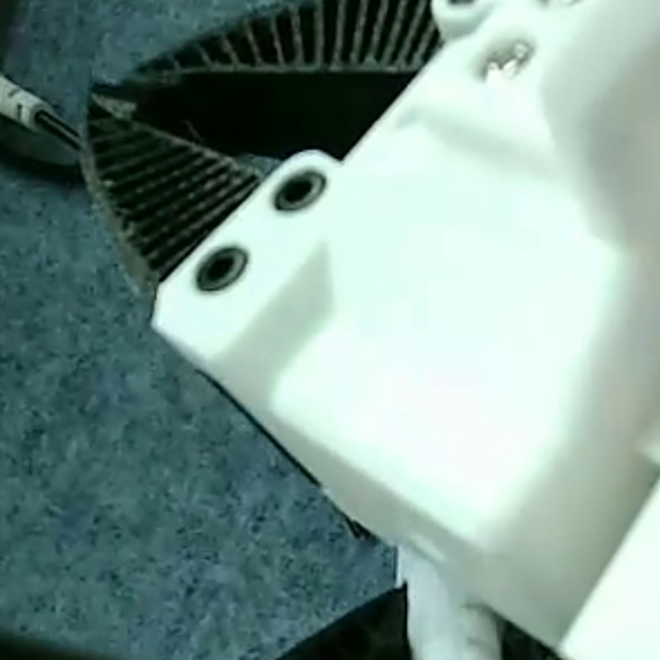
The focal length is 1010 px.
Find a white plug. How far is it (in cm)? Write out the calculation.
Pixel: (446, 658)
Edges: (410, 649), (499, 637)
Span in pixels = sqrt((499 - 410)^2 + (649 - 637)^2) = 90 px
True span ≈ 1.1 cm
Distance from the camera = focal length * true span / span in pixels = 1010 * 1.1 / 90 = 12.3 cm
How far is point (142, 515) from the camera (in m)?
0.265
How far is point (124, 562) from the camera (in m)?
0.263
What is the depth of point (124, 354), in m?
0.276
